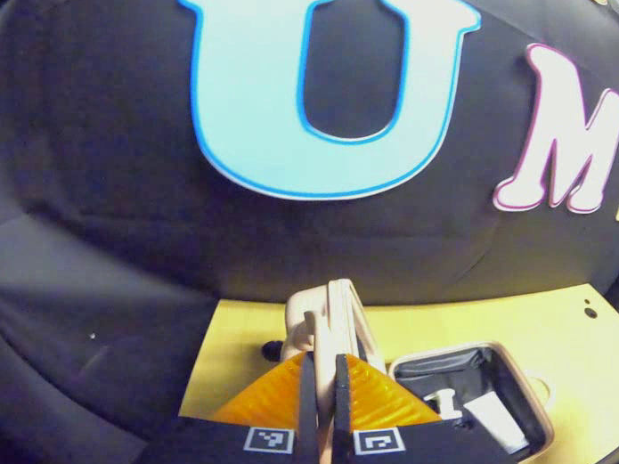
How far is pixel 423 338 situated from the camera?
52.7cm

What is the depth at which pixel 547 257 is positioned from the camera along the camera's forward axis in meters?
0.44

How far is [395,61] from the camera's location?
0.24 m

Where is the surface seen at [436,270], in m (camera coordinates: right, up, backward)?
(0.217, -0.076, -0.451)

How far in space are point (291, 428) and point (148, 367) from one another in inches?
23.86

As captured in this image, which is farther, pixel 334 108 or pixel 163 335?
pixel 163 335

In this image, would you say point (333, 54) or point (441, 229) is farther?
point (441, 229)

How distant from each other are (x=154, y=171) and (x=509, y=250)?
57.5cm

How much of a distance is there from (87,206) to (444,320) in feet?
2.39

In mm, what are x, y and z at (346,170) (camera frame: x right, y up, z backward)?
(41, 79, -314)

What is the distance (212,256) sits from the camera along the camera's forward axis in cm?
41.6

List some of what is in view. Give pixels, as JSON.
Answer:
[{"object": "lid", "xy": [341, 318]}]

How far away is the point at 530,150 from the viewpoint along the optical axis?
0.995ft

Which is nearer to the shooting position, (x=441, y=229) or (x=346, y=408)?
(x=346, y=408)

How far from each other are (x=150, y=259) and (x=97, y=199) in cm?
14.2

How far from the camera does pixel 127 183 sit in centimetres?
31.3

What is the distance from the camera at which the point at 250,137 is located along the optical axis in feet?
0.93

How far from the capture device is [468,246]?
0.41 meters
